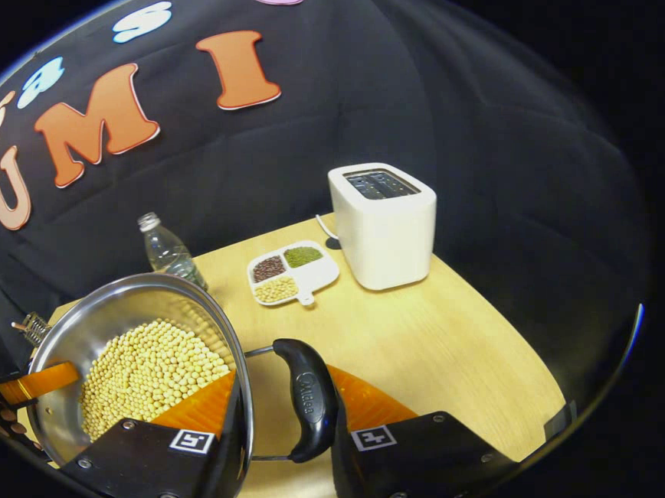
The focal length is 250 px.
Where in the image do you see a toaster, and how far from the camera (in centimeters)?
(384, 226), 29.6 centimeters

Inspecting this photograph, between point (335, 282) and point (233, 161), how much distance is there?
427mm

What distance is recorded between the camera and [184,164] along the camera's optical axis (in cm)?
49.3

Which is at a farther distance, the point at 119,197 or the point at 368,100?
the point at 368,100

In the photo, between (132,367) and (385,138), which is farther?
(385,138)

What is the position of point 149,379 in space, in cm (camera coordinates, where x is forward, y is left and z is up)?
(13.9, 15.2, -12.9)

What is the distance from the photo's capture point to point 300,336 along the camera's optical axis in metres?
0.316

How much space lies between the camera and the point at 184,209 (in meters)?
0.552

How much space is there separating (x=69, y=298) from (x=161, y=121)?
2.370 feet

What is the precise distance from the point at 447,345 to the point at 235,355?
0.865ft

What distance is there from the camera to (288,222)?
69.6cm

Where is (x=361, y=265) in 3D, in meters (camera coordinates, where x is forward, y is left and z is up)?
(0.348, -0.041, -0.025)

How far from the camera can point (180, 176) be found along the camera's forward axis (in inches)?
19.87

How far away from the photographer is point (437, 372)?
9.31 inches

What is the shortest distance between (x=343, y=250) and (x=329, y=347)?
216 millimetres

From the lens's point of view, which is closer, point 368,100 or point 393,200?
point 393,200

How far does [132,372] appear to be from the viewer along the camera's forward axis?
0.469 ft

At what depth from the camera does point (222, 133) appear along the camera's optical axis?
0.497 m
